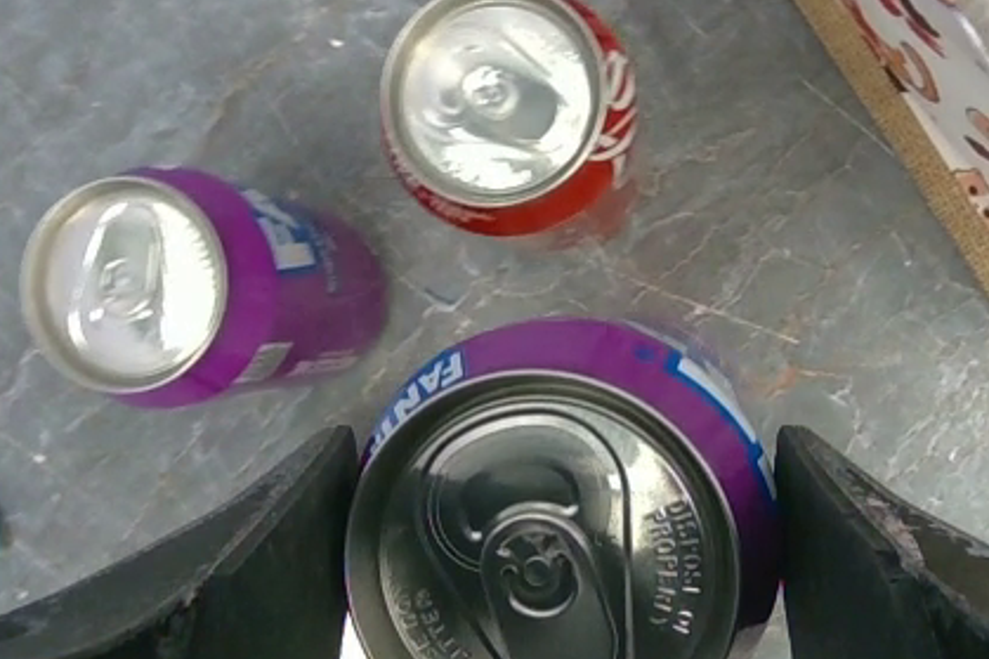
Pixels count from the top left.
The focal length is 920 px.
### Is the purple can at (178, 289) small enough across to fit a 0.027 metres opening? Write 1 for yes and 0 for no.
0

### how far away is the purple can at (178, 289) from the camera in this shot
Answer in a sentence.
The range from the camera to the purple can at (178, 289) is 0.228 metres.

